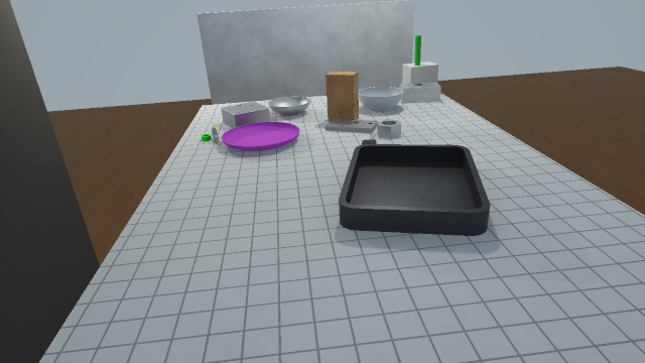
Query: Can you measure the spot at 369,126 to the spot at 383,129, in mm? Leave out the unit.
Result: 42
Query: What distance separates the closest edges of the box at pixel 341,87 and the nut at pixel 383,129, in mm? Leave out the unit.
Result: 75
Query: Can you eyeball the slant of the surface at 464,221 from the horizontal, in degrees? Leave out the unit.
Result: 90
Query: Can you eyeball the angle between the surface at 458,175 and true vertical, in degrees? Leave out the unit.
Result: 90
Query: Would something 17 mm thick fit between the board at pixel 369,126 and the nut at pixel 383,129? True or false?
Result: false
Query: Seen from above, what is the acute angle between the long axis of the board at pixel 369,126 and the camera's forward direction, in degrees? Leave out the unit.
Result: 69
